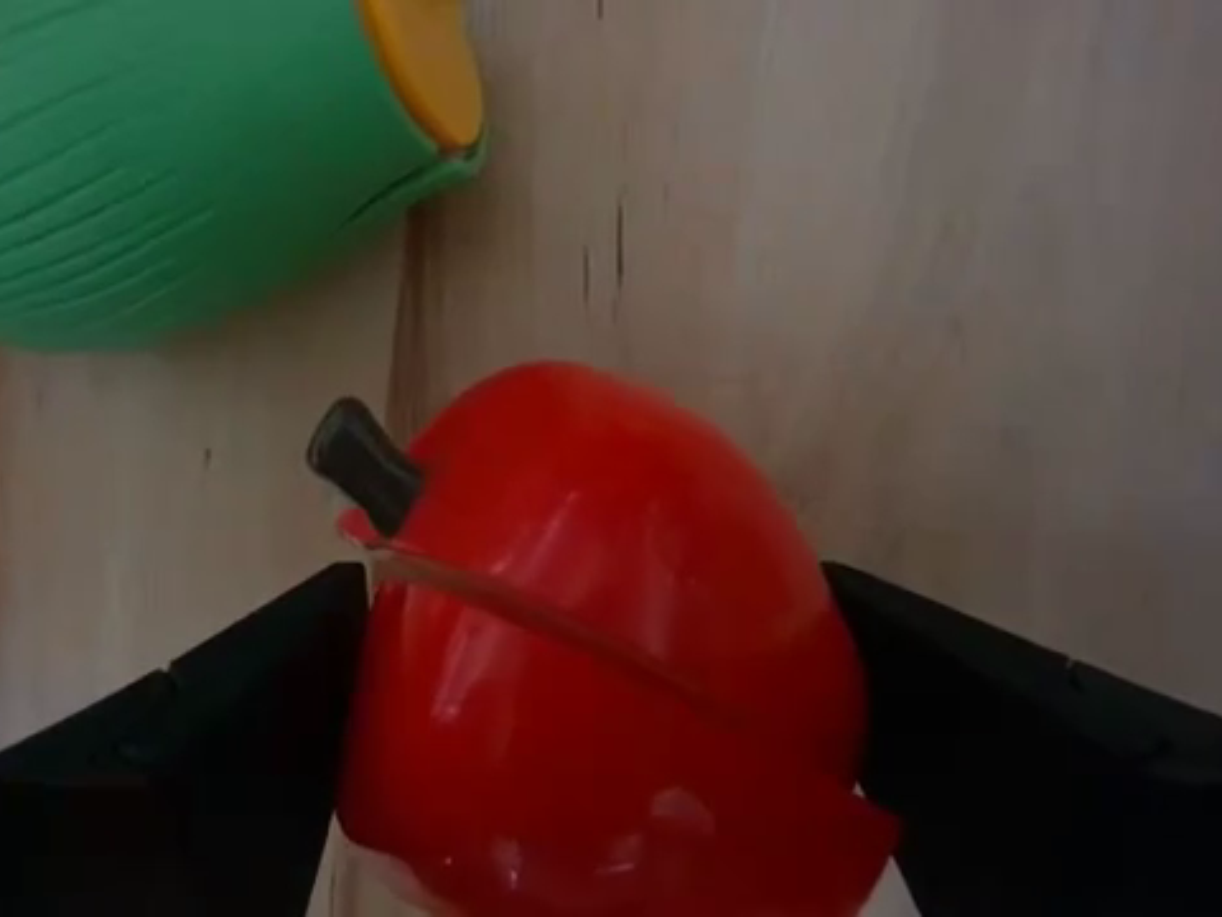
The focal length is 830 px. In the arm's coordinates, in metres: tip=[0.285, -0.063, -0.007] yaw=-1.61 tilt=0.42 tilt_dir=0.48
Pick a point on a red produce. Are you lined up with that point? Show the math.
Red produce: pixel (604, 676)
Going straight down, the gripper lands at: (593, 610)
Gap right in the picture ≈ 0.006 m
Gap up in the picture ≈ 0.000 m
Picture right, in the arm's axes = (cos(yaw), sin(yaw)) = (cos(-1.61), sin(-1.61)) = (-0.039, -0.999)
Picture up, in the arm's axes = (-sin(yaw), cos(yaw)) = (0.999, -0.039)
Move = gap right * picture right + gap up * picture up = 0.006 * (-0.039, -0.999) + 0.000 * (0.999, -0.039) = (0.000, -0.006) m
New position = tip + move = (0.285, -0.063) + (0.000, -0.006) = (0.285, -0.069) m
Distance to move = sqrt(0.000^2 + (-0.006)^2) = 0.006 m
Lined up (within 0.02 m)? 0.006 < 0.02, so yes
